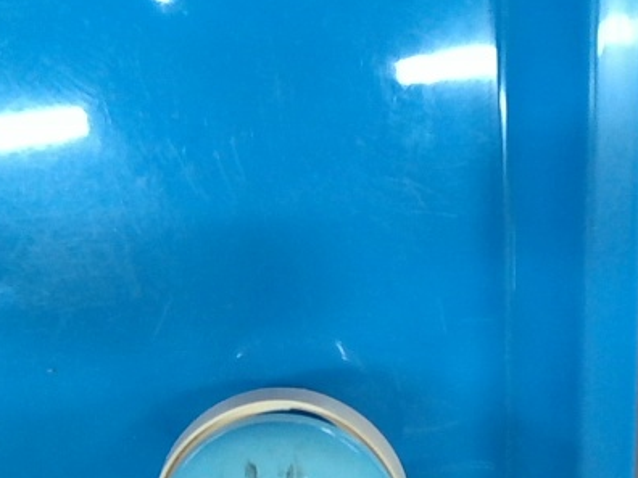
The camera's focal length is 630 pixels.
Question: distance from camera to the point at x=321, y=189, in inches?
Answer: about 6.7 in

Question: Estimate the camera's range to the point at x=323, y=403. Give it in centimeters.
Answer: about 14.7 cm

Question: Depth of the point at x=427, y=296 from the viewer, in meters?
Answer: about 0.173 m

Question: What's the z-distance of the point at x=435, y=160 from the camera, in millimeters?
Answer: about 169 mm

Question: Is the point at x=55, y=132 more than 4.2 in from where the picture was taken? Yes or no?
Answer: yes

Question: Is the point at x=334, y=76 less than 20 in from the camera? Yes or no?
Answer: yes

